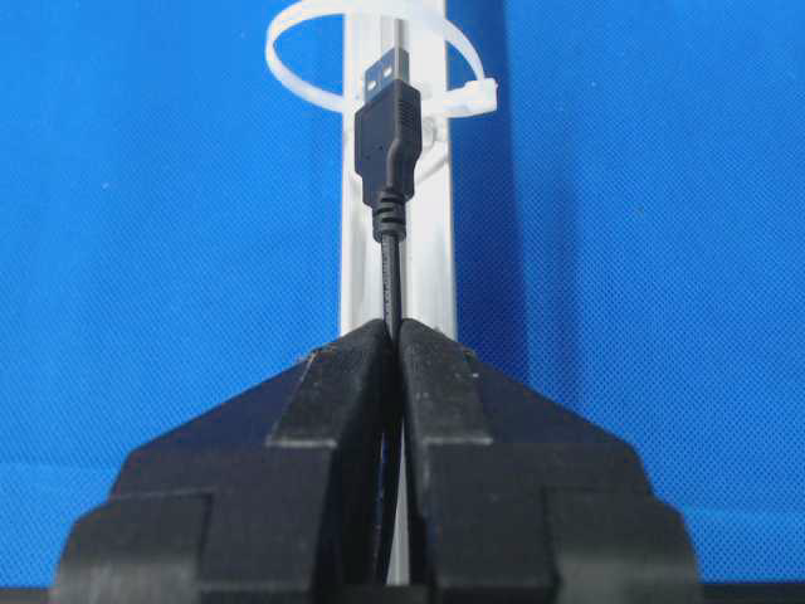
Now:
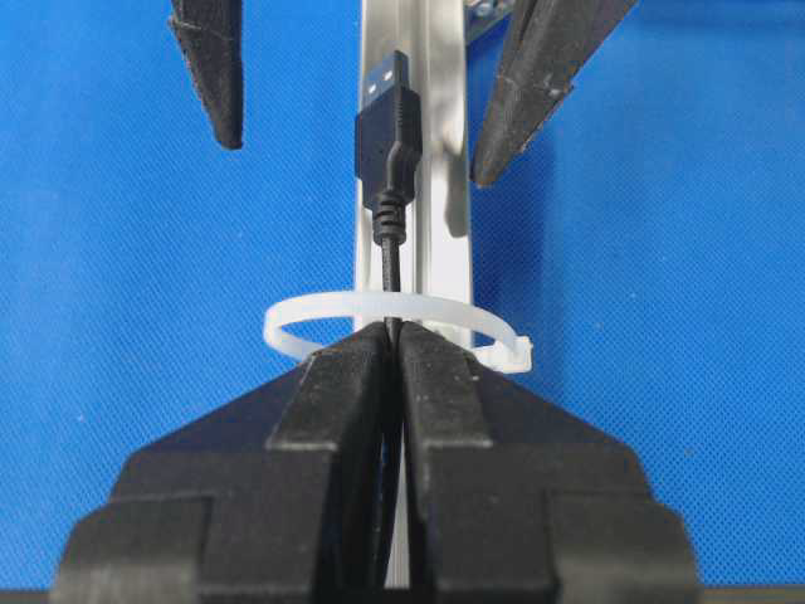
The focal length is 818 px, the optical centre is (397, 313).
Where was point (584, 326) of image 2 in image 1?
[548, 109]
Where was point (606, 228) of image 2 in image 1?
[569, 29]
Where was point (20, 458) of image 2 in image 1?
[55, 219]
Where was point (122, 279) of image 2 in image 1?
[139, 75]
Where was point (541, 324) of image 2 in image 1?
[510, 107]
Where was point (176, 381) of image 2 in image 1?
[189, 157]
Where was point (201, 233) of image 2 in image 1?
[208, 36]
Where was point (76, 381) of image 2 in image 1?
[101, 157]
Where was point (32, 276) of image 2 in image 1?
[58, 73]
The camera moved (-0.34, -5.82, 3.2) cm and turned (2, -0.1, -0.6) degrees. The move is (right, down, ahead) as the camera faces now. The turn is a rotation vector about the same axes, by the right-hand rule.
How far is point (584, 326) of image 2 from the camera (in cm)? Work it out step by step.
Match in image 1: (548, 109)
Lens distortion: small
Corrected for the turn = (548, 109) rotated by (-2, 0.1, 0.6) degrees = (550, 141)
Shift in y = 141 − 326 = -185 px
Pixels from centre = 141 − 313 = -172 px
Depth = (focal length × move down − pixels from centre × move ahead) ÷ shift = (818 × (-5.82) − (-172) × 3.2) ÷ (-185) = (-4760.76 − (-550.4)) ÷ (-185) = -4210.36 ÷ (-185) = 22.8 cm
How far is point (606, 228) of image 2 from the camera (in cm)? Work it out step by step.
Match in image 1: (569, 29)
Lens distortion: small
Corrected for the turn = (569, 29) rotated by (-2, 0.1, 0.6) degrees = (571, 62)
Shift in y = 62 − 228 = -166 px
Pixels from centre = 62 − 313 = -251 px
Depth = (focal length × move down − pixels from centre × move ahead) ÷ shift = (818 × (-5.82) − (-251) × 3.2) ÷ (-166) = (-4760.76 − (-803.2)) ÷ (-166) = -3957.56 ÷ (-166) = 23.8 cm
